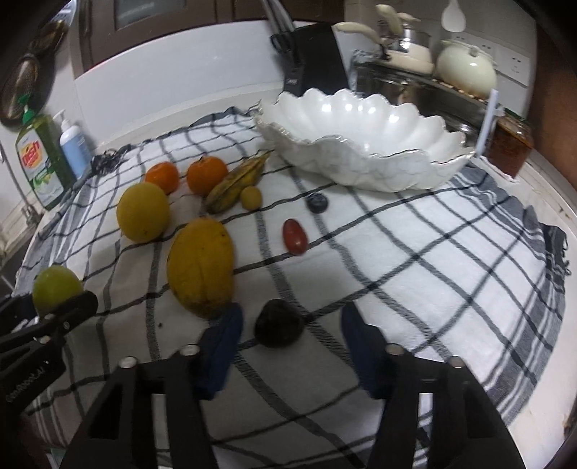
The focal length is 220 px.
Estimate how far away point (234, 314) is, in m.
0.103
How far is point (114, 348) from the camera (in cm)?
11.7
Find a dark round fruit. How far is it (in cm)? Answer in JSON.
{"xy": [279, 324], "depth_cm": 11.8}
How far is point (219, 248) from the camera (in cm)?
14.2
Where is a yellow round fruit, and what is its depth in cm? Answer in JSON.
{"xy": [143, 210], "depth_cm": 15.8}
